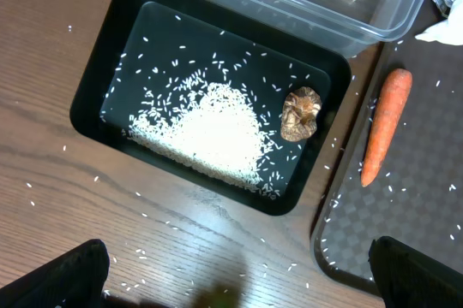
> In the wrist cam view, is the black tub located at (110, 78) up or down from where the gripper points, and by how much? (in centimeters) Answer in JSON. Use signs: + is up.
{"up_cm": 0.6}
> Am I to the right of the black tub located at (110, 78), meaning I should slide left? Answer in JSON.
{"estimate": true}
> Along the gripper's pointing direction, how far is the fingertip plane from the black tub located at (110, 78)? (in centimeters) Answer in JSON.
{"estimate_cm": 27.7}
